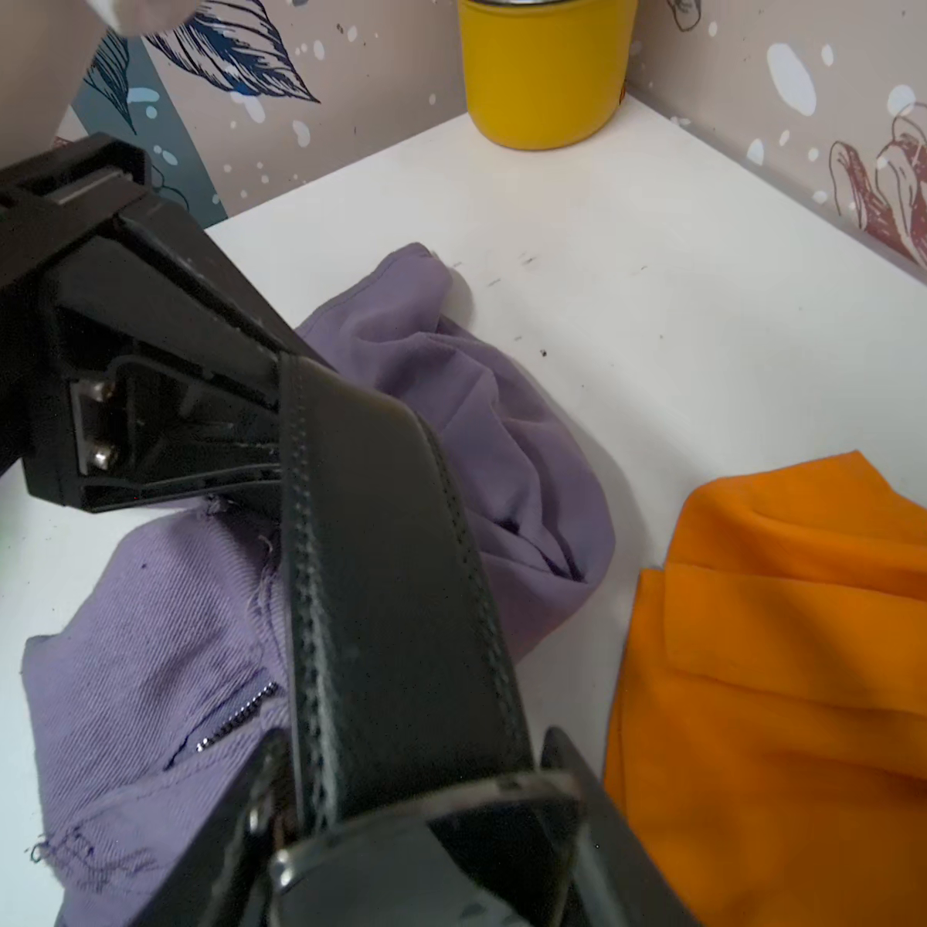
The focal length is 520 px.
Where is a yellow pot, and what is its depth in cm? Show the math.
Location: (544, 49)
Edges: (464, 74), (624, 74)
Size in pixels = 624 - 464 = 160 px
Actual size: about 14.9 cm
Depth = focal length * actual size / size in pixels = 520 * 14.9 / 160 = 48.4 cm
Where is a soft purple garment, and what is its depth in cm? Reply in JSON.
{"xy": [168, 648], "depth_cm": 16.2}
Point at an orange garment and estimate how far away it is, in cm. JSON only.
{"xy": [884, 722], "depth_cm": 22.0}
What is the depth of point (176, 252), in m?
0.125
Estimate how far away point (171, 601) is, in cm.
16.5
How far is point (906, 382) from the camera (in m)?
0.340
